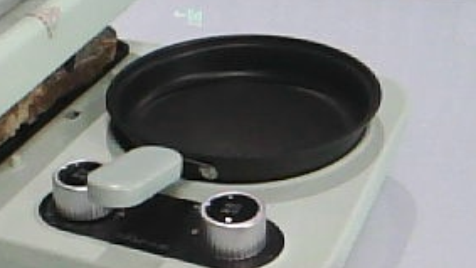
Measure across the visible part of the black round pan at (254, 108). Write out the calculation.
Actual size ≈ 15.6 cm
Opposite edges: (108, 109), (375, 109)
Size in the image = 375 − 108 = 267 px
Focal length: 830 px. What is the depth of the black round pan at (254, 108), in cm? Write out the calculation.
Distance from the camera = focal length × actual size ÷ size in the image = 830 × 15.6 ÷ 267 = 48.5 cm
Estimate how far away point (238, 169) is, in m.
0.45
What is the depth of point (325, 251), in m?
0.40
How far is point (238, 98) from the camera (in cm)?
54.1
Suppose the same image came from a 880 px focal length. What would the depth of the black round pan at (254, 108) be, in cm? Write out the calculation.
Distance from the camera = focal length × actual size ÷ size in the image = 880 × 15.6 ÷ 267 = 51.4 cm
